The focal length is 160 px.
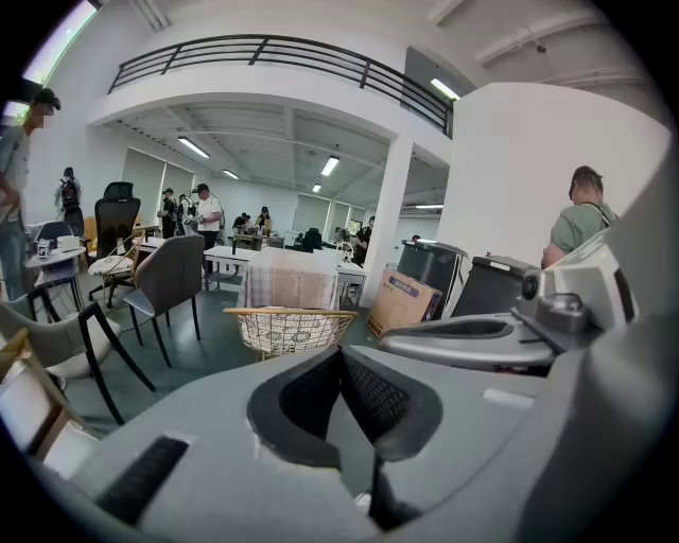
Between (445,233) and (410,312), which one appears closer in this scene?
(410,312)

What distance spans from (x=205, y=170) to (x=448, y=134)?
6699 millimetres

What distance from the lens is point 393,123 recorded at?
158.9cm

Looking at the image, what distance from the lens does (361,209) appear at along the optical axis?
17.333 feet

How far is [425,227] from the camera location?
5.182 m

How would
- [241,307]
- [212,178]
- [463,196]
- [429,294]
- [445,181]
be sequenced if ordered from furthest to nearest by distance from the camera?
[212,178]
[445,181]
[463,196]
[429,294]
[241,307]

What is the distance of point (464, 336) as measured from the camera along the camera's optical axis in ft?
0.239

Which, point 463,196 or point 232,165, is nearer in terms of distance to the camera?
point 463,196

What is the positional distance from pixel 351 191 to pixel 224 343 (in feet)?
17.334

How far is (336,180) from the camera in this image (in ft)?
15.956

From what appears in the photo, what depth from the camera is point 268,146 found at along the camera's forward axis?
2.881 meters

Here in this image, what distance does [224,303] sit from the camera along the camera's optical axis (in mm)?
1518

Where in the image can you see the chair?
(289,328)

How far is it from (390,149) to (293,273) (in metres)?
2.139

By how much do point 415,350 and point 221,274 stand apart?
241.0cm

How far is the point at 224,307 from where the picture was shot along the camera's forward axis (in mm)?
1456

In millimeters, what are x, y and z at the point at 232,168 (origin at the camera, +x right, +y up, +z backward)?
(-3311, 3103, -3929)

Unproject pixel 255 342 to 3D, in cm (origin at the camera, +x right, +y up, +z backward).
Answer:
(-29.4, -25.6, -48.8)
